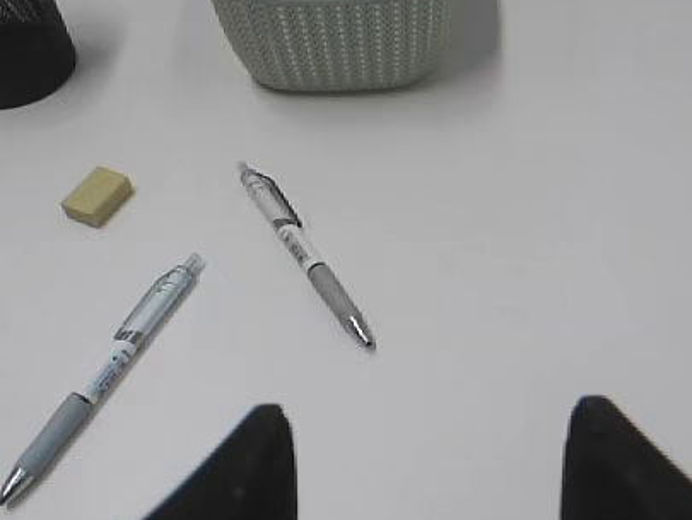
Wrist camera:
How much jaw opening does the eraser at x=105, y=190 require in inches? -> I'd say 1.3 inches.
What distance separates the eraser at x=105, y=190 from the camera in inches? -> That's 17.9 inches.
Could you estimate how far the basket at x=332, y=2 is from the camera in inches? -> 17.8 inches from the camera.
Taking depth into account, what's the distance between the eraser at x=105, y=190 and the basket at x=332, y=2 in inches? -> 6.3 inches
